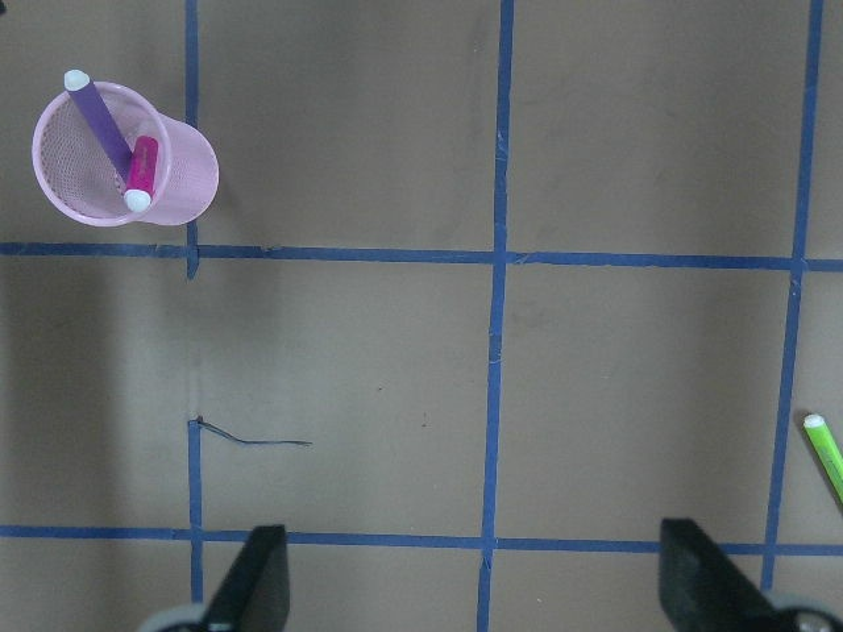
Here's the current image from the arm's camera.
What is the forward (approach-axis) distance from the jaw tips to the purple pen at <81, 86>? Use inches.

8.6

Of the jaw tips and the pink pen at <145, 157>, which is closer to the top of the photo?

the pink pen at <145, 157>

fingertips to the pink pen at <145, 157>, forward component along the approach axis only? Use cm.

26.1

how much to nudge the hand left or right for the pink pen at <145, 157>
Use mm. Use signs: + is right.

-197

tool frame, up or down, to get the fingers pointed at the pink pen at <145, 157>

up

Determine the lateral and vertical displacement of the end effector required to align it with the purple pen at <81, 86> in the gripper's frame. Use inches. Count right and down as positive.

[-8.5, -6.7]

